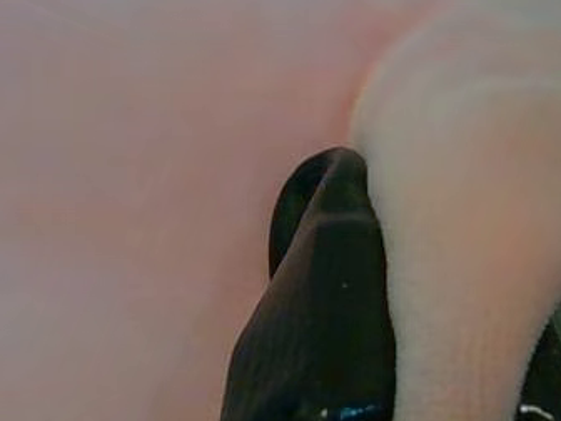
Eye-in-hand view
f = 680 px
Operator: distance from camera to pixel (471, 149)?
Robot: Roughly 70 millimeters from the viewpoint.
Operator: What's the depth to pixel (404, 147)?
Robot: About 74 millimeters from the camera.
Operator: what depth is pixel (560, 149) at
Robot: Close to 70 millimeters.
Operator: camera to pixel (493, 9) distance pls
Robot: Its depth is about 107 millimeters.
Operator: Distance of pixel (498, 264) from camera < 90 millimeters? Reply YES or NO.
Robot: YES.
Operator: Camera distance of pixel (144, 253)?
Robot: It's 107 millimeters away.
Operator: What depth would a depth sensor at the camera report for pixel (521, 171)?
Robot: 67 millimeters, roughly.
